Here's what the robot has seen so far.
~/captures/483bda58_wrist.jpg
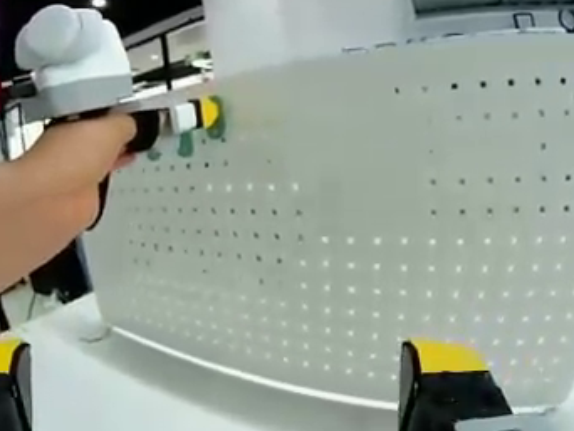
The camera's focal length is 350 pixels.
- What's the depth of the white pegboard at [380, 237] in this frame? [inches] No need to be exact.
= 12
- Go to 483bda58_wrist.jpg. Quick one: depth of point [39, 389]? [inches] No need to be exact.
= 15
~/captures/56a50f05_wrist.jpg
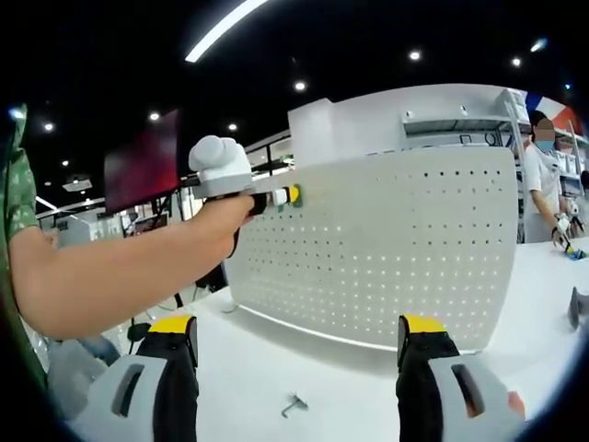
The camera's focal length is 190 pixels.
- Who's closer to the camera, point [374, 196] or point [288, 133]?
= point [374, 196]
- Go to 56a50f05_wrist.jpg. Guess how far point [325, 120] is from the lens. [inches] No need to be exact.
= 98
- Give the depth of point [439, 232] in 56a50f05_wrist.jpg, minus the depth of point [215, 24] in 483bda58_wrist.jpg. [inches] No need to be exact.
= -94
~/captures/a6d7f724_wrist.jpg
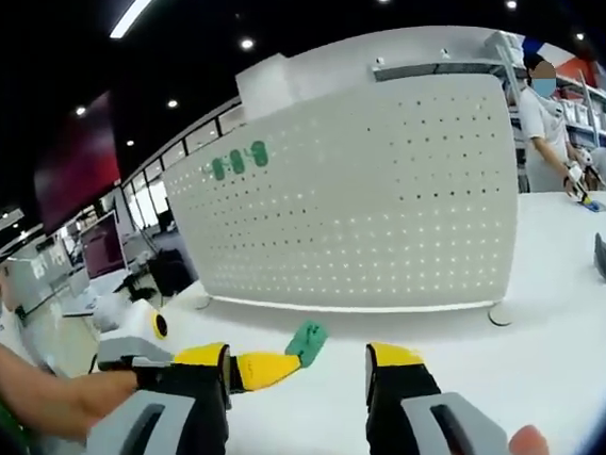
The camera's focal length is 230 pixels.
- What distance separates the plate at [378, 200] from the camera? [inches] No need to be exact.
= 12
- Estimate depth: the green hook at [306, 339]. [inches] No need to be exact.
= 6
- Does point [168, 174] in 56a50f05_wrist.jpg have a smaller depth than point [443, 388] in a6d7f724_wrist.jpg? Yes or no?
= no
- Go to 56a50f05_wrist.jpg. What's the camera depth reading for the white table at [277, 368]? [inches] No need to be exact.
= 12
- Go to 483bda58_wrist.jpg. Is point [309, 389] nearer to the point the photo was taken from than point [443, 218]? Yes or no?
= no
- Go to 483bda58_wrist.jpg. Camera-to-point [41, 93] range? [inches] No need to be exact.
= 7
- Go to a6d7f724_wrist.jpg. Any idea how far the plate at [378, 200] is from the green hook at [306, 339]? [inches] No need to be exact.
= 9
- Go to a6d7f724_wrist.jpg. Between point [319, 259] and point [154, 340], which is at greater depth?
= point [319, 259]
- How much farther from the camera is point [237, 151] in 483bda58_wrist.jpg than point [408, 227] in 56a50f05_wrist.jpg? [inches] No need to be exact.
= 4
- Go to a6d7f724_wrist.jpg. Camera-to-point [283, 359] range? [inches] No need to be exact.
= 6
